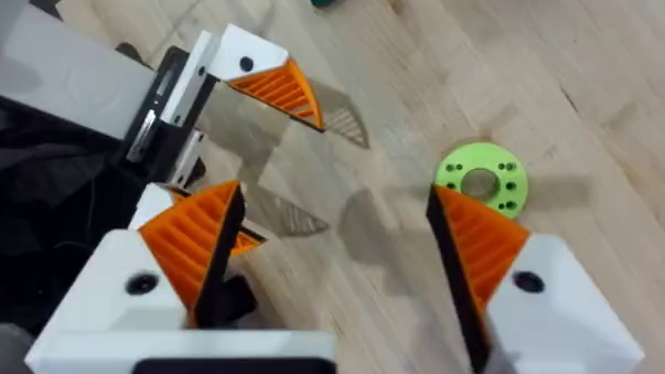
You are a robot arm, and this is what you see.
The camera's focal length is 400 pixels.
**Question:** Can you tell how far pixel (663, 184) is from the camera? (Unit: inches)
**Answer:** around 15.3 in

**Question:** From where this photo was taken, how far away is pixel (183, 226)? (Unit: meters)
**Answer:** around 0.149 m

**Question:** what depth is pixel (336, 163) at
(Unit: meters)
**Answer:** around 0.464 m

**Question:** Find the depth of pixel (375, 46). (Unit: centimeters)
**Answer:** around 44.7 cm

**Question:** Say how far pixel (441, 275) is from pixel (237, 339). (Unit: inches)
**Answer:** around 14.9 in

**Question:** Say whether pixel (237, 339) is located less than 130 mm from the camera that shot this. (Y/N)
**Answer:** Y

